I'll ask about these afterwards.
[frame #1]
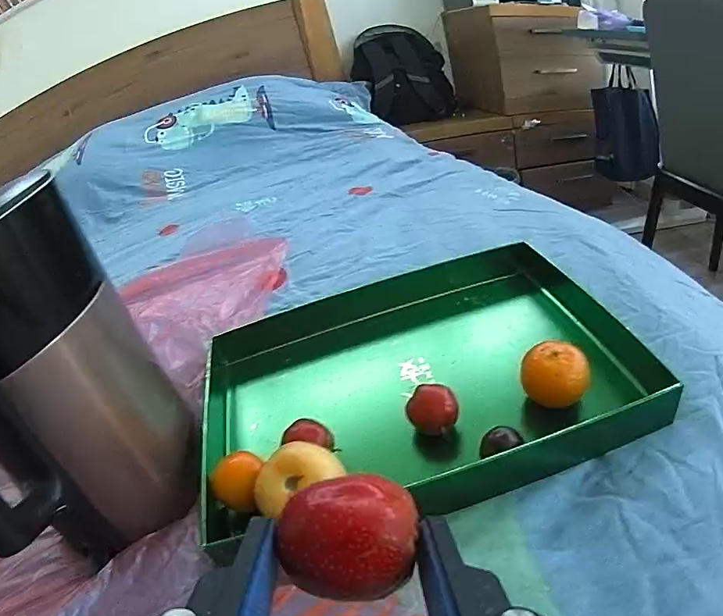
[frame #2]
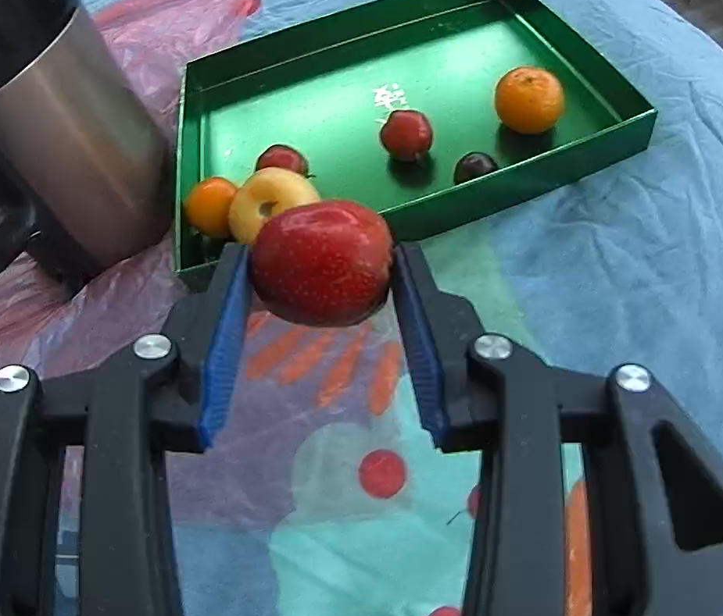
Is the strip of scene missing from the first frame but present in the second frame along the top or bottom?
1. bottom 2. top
1
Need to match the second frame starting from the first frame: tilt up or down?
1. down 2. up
1
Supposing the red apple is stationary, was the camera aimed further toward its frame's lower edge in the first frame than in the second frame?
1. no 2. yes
1
